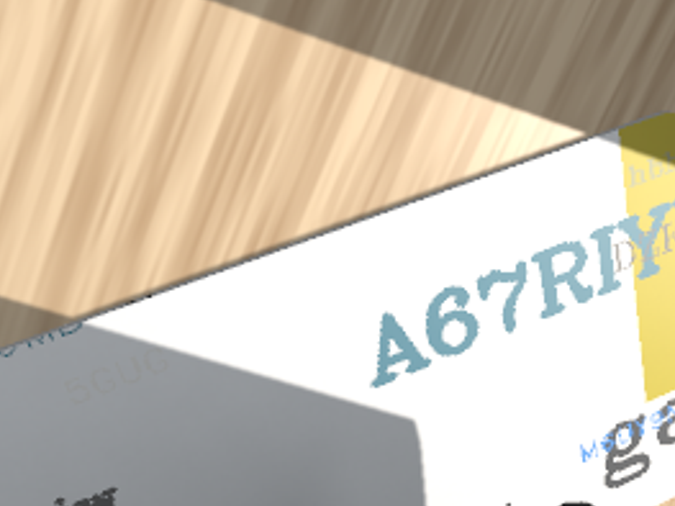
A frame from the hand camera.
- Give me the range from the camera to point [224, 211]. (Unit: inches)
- About 3 inches
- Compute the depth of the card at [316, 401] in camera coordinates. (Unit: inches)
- About 4 inches
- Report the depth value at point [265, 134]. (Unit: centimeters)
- About 8 centimeters
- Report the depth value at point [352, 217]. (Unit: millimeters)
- About 84 millimeters
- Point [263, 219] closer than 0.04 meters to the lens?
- No
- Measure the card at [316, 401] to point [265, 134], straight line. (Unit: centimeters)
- About 3 centimeters
